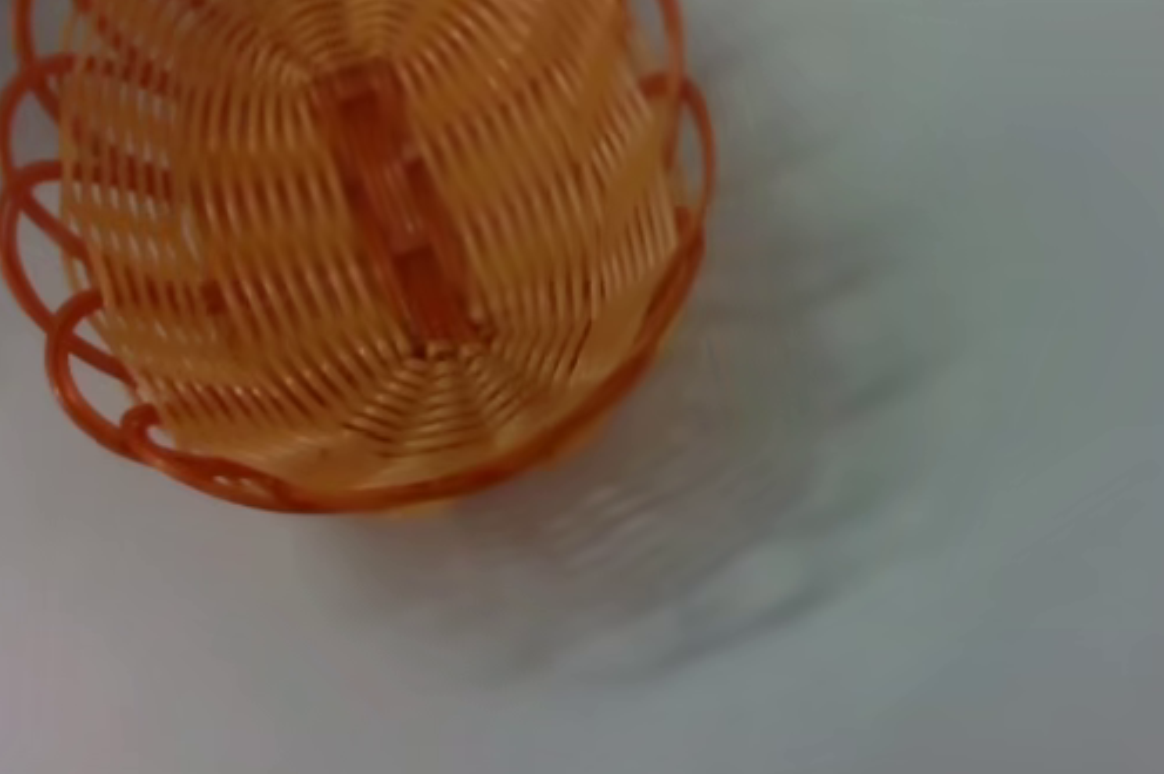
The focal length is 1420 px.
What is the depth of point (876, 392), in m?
0.270
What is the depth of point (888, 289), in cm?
28.1
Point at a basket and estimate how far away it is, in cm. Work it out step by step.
Position in the image: (376, 221)
Endpoints: (1, 173), (714, 173)
Apparent size = 714 - 1 = 713 px
Real size: about 13.3 cm
Depth = focal length * real size / apparent size = 1420 * 13.3 / 713 = 26.5 cm
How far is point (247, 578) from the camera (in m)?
0.264
